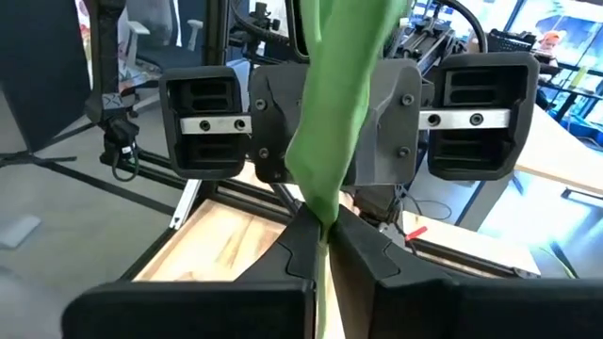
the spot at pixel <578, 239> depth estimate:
2.293 m.
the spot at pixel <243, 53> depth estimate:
1.674 m.
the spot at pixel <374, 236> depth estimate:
0.078 m.
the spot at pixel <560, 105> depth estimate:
3.418 m.
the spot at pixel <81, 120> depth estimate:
2.313 m.
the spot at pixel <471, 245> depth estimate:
0.714 m.
